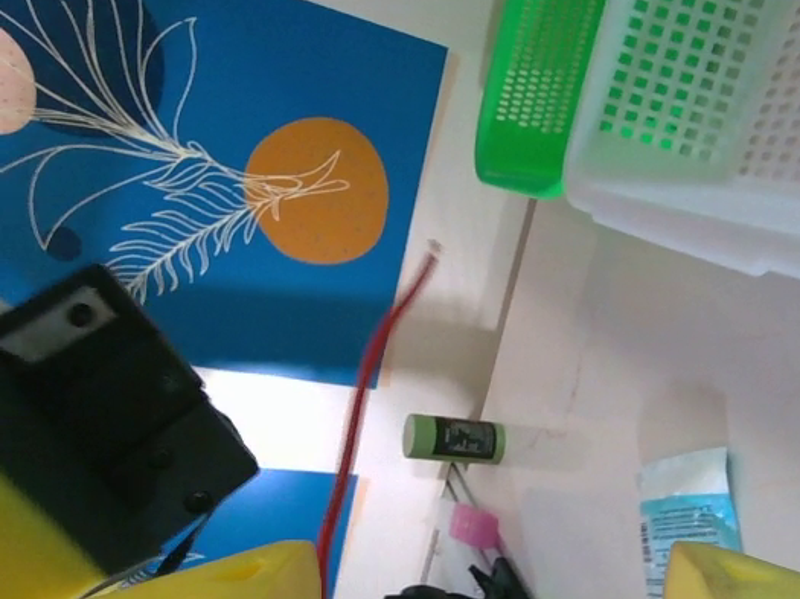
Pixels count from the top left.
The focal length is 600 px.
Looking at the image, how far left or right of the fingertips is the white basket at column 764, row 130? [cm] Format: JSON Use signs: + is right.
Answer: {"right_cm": 16.9}
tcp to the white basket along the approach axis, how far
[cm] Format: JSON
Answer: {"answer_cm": 32.6}
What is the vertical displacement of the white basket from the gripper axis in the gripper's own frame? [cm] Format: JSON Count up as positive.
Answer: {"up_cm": 3.1}
